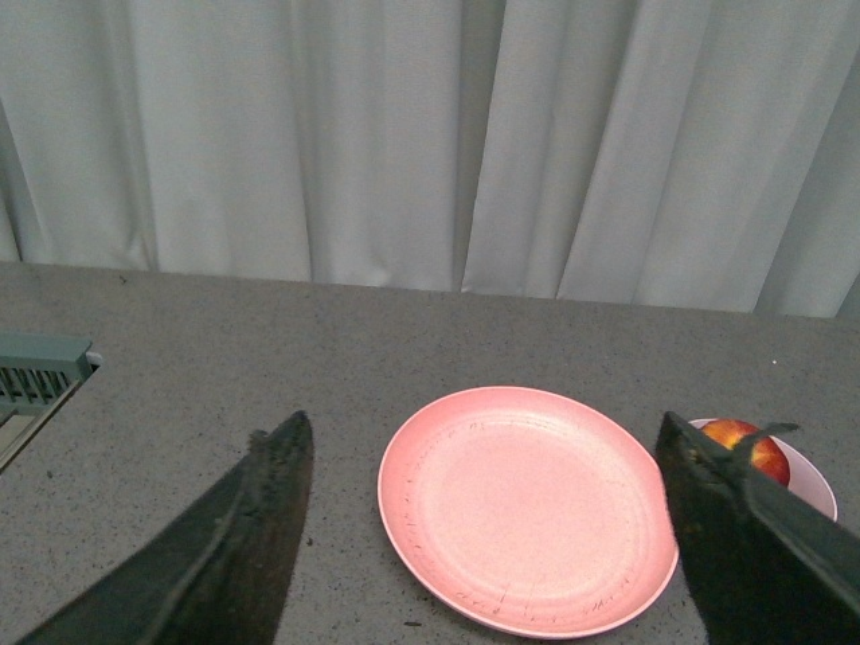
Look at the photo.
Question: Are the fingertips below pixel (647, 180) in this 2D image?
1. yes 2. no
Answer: 1.

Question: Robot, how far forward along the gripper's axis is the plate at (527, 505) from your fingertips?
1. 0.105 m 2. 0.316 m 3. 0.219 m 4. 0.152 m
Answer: 3.

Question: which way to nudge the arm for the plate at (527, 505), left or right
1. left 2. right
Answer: 2.

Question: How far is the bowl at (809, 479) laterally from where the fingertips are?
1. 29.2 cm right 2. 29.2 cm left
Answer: 1.

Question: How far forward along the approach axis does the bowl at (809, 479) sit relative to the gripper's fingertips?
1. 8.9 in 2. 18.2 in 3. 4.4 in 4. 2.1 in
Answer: 1.

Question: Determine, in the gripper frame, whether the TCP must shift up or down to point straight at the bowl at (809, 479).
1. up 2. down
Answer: 2.

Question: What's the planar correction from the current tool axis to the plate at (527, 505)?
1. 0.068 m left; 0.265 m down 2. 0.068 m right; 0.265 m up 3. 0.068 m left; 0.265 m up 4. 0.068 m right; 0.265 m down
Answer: 4.

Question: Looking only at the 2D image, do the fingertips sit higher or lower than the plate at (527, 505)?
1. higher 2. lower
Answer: 1.

